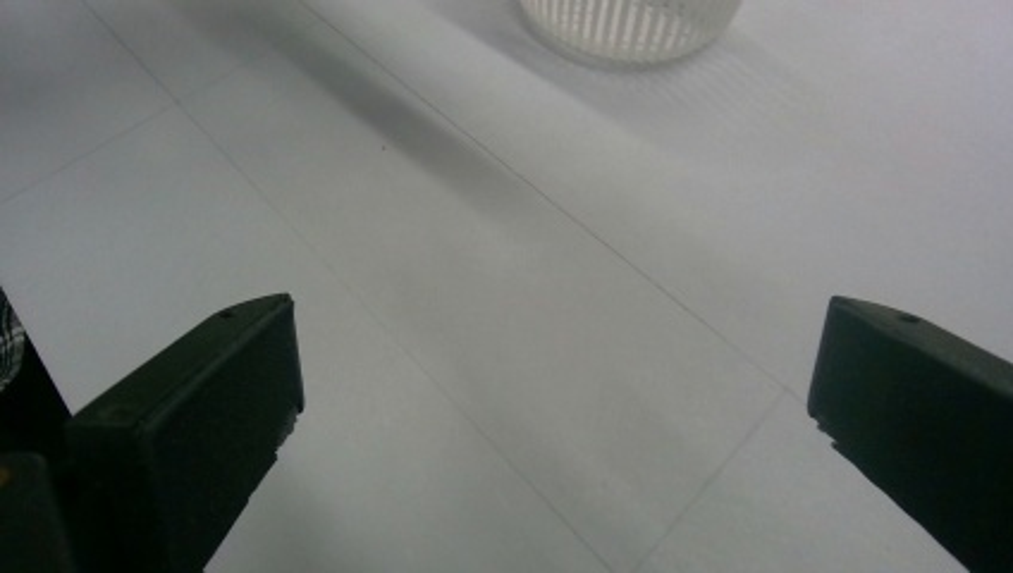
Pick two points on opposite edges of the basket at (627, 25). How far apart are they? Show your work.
Real span: about 9.6 cm
Edges: (538, 33), (722, 33)
Apparent span = 722 - 538 = 184 px
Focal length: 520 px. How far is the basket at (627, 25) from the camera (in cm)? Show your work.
Depth = focal length * real span / apparent span = 520 * 9.6 / 184 = 27.1 cm
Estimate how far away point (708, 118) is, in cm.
25.6
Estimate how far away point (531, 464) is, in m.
0.186
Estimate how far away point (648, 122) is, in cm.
25.5
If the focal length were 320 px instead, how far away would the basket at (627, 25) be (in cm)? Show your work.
Depth = focal length * real span / apparent span = 320 * 9.6 / 184 = 16.7 cm
